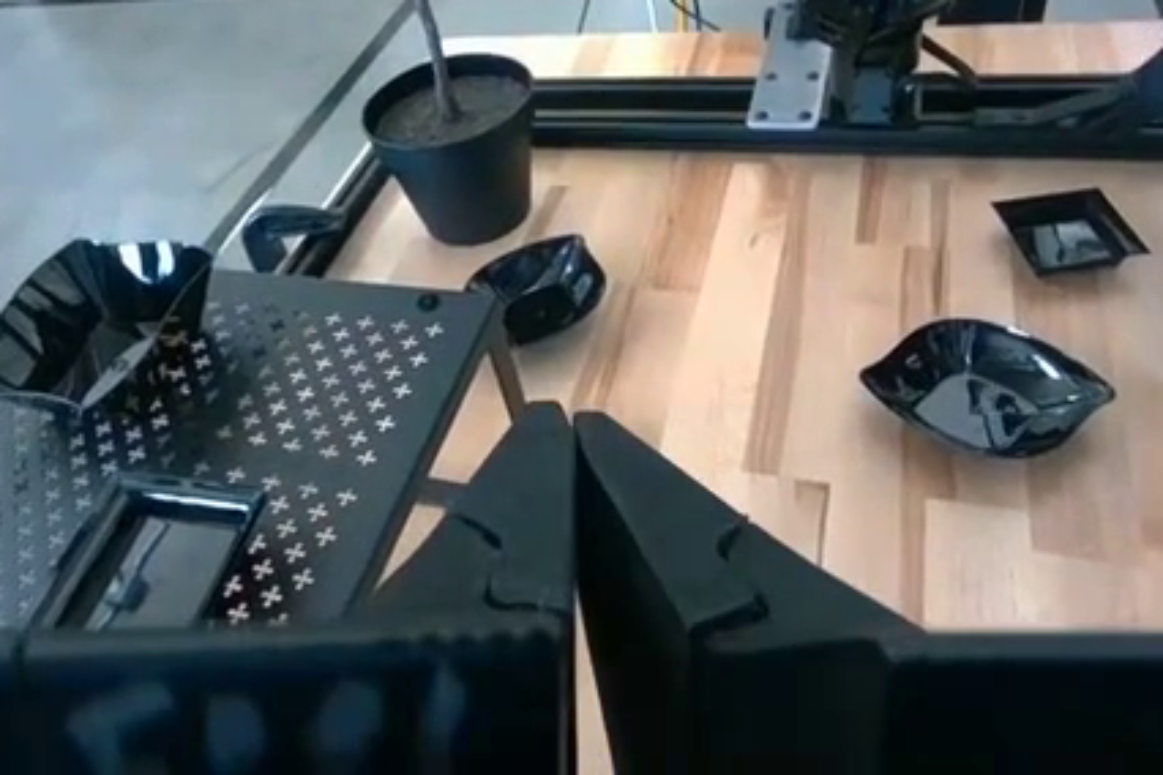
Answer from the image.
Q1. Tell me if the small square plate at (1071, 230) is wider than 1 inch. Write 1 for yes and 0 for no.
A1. 1

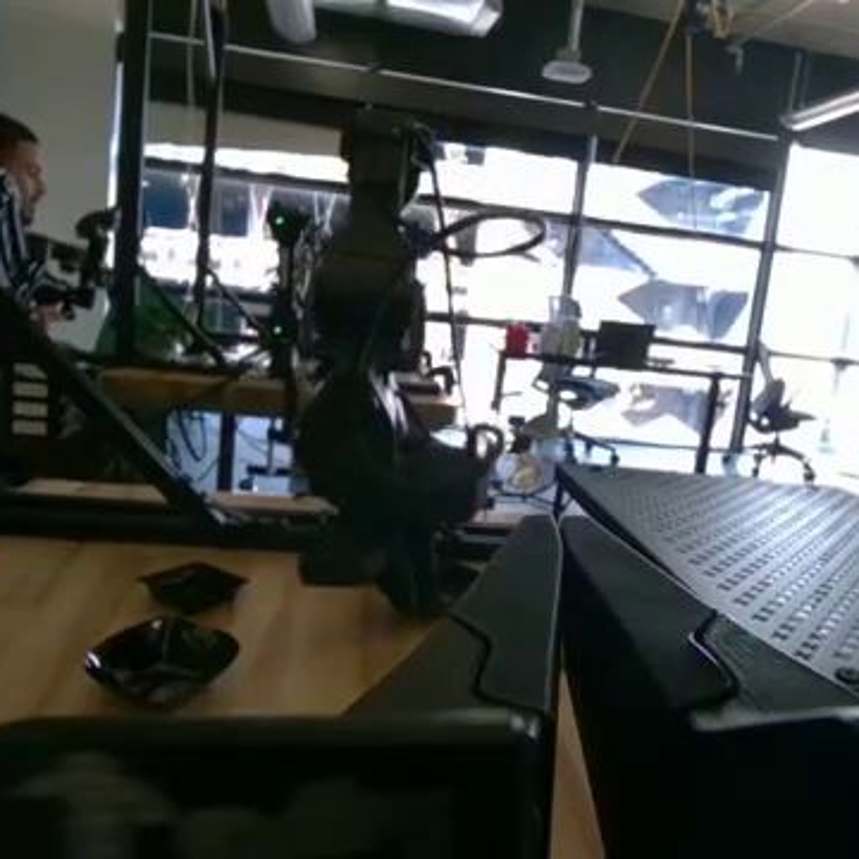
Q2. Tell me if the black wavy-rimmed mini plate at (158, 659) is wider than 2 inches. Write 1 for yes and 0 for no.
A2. 1

